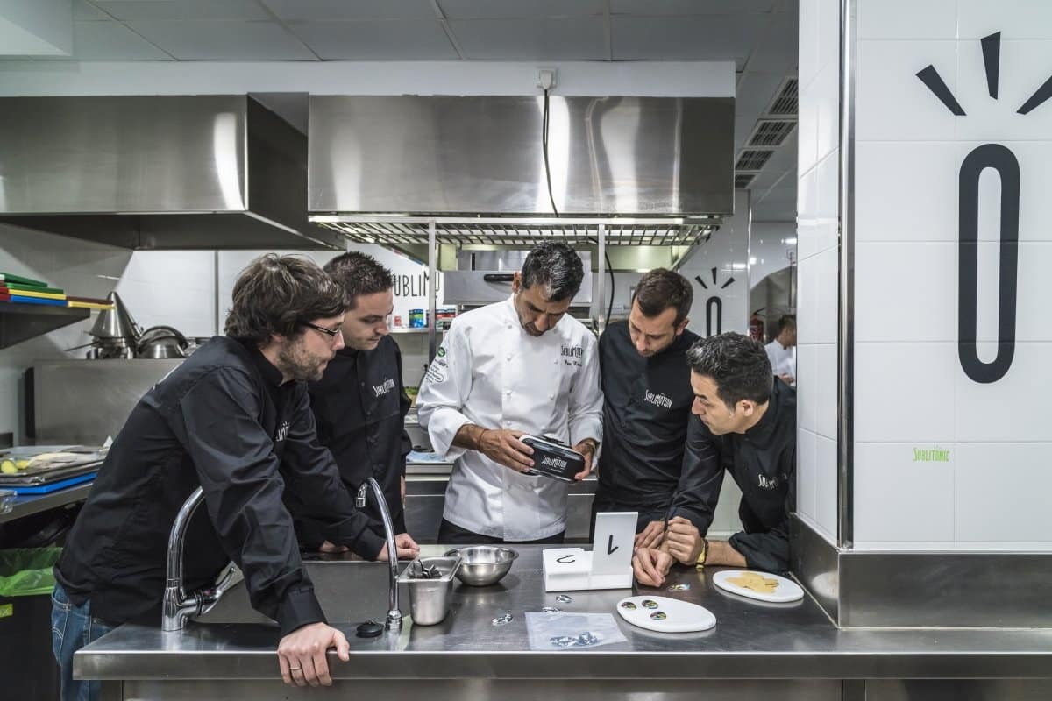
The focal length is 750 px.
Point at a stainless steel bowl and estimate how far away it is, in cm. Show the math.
Pixel: (483, 563)
Endpoints: (446, 556), (515, 560)
Span in the image = √((515 - 446)² + (560 - 556)²) = 69 px
Real span ≈ 15.5 cm
Depth = focal length × real span / span in the image = 750 × 15.5 / 69 = 168.5 cm
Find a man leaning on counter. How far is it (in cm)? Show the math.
Pixel: (363, 406)
Endpoints: (365, 254), (373, 548)
Span in the image = √((373 - 365)² + (548 - 254)²) = 294 px
Real span ≈ 89.3 cm
Depth = focal length × real span / span in the image = 750 × 89.3 / 294 = 227.8 cm
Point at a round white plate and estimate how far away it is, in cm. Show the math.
Pixel: (664, 614)
Endpoints: (617, 607), (715, 621)
Span in the image = √((715 - 617)² + (621 - 607)²) = 99 px
Real span ≈ 20.3 cm
Depth = focal length × real span / span in the image = 750 × 20.3 / 99 = 153.8 cm
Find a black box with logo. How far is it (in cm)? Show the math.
Pixel: (553, 458)
Endpoints: (520, 439), (579, 470)
Span in the image = √((579 - 520)² + (470 - 439)²) = 67 px
Real span ≈ 18.5 cm
Depth = focal length × real span / span in the image = 750 × 18.5 / 67 = 207.1 cm
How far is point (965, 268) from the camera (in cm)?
152.3
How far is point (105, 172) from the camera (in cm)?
333.0
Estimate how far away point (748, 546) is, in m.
1.859
